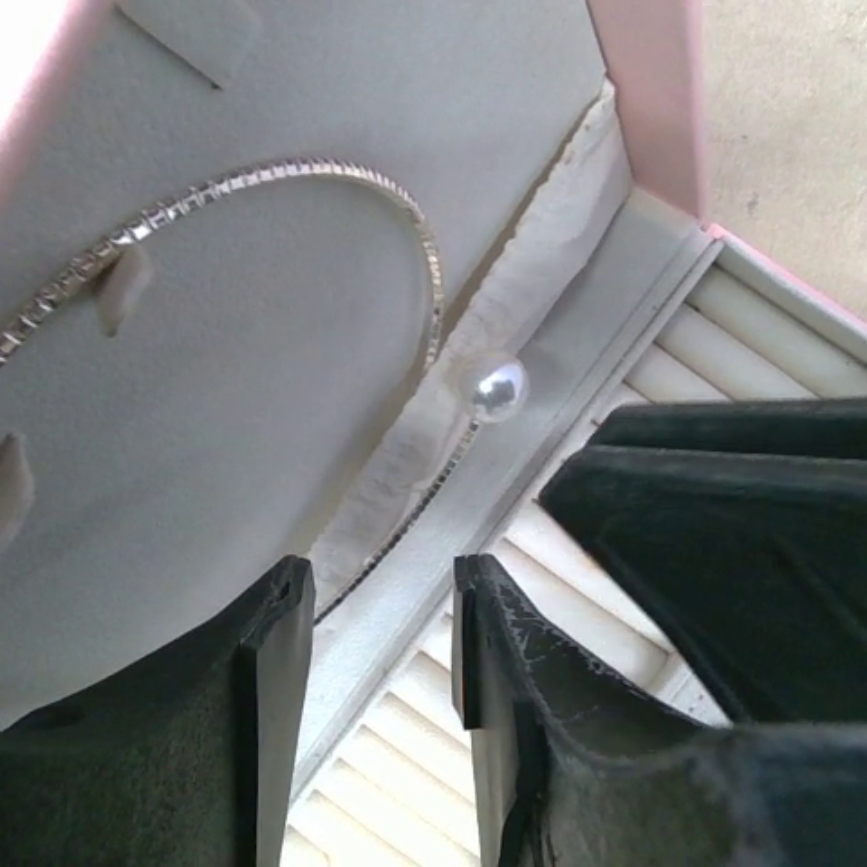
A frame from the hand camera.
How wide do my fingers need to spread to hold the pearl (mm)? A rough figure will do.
18 millimetres
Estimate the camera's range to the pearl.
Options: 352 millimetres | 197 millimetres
197 millimetres
